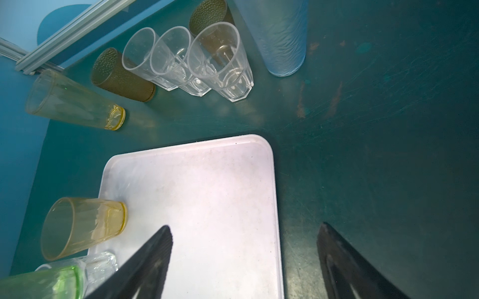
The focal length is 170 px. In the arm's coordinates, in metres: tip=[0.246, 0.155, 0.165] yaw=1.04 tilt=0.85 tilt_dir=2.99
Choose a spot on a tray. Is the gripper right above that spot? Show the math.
Tray: at (202, 188)
Where the gripper would land: (283, 210)
Offset right in the image ~ -0.133 m
Offset up in the image ~ 0.030 m
Image right, in the arm's axes = (cos(yaw), sin(yaw)) = (cos(1.04), sin(1.04)) = (0.506, 0.862)
Image up, in the arm's axes = (-sin(yaw), cos(yaw)) = (-0.862, 0.506)
Move = offset right * image right + offset up * image up = -0.133 * (0.506, 0.862) + 0.030 * (-0.862, 0.506) = (-0.093, -0.099) m
Goal = tip + move = (0.246, 0.155) + (-0.093, -0.099) = (0.153, 0.056) m
Length of the move = sqrt((-0.093)**2 + (-0.099)**2) = 0.136 m
Lined up (within 0.02 m)? 0.136 >= 0.02, so no
